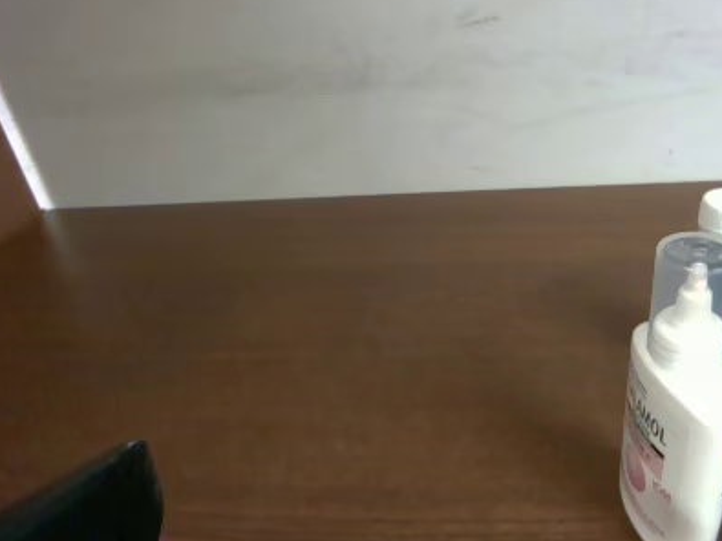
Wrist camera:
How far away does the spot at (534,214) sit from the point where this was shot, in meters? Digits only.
0.549
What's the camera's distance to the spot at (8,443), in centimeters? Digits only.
39.9
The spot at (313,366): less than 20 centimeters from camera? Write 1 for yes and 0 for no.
0
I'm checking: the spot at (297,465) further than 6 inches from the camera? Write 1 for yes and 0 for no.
1
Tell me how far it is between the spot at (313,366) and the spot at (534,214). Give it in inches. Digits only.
10.5
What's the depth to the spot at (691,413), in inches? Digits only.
7.8
